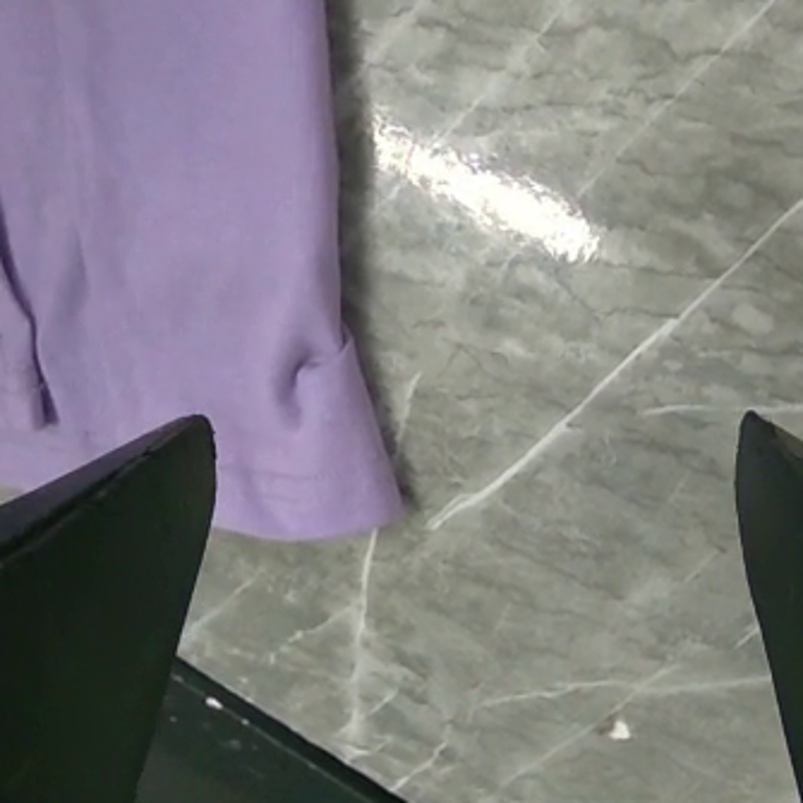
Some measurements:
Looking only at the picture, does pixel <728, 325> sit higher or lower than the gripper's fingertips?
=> Higher.
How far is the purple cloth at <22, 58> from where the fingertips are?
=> About 22.2 centimeters.
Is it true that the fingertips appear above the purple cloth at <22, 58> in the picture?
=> No.
